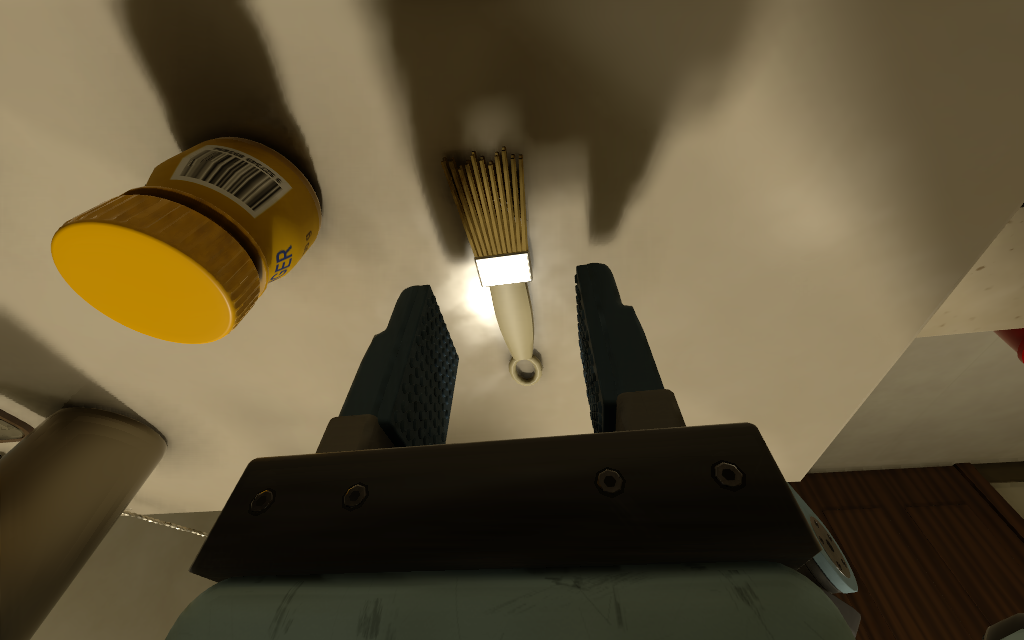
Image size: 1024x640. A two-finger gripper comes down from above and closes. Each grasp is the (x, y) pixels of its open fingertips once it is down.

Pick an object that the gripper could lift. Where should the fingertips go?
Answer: [[108, 138], [307, 297]]

